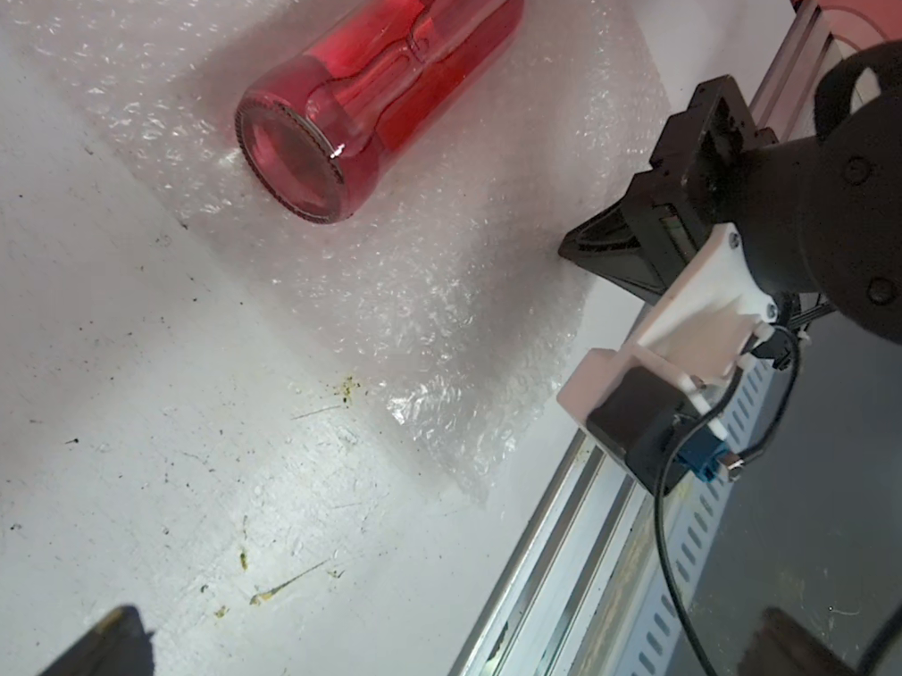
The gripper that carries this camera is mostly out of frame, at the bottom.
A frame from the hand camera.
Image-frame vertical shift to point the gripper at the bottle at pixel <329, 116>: up
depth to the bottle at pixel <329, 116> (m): 0.213
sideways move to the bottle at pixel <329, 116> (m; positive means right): -0.037
